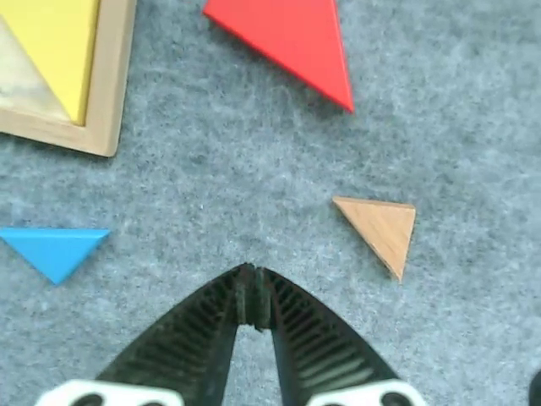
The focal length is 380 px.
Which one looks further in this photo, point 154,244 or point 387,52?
point 154,244

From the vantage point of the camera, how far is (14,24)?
14.4cm

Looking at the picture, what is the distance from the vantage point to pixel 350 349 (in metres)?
0.088

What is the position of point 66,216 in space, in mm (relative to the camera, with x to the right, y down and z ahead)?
(-95, 6, 171)

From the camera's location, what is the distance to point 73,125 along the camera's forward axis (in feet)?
0.505

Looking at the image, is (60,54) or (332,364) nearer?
(332,364)

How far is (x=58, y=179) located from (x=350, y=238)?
0.428ft

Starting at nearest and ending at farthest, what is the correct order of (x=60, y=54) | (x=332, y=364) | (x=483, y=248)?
(x=332, y=364), (x=60, y=54), (x=483, y=248)

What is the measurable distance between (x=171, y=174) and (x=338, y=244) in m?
0.080

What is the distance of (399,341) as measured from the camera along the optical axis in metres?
0.179

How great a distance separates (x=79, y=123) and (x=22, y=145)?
0.032 metres

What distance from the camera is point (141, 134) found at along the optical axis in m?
0.163

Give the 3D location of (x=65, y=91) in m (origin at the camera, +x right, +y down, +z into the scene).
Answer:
(-0.083, -0.043, 0.149)

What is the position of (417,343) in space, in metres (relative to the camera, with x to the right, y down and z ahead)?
(0.065, 0.066, 0.179)

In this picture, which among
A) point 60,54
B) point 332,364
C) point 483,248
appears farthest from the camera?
point 483,248

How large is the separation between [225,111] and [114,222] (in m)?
0.071

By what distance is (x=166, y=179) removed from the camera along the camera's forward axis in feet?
0.546

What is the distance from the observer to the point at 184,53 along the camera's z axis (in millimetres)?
154

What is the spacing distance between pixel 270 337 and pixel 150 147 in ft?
0.334

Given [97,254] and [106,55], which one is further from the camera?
[97,254]

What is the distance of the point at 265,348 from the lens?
0.180 m

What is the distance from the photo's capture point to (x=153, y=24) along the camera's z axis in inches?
6.00

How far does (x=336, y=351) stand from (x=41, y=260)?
0.463 feet
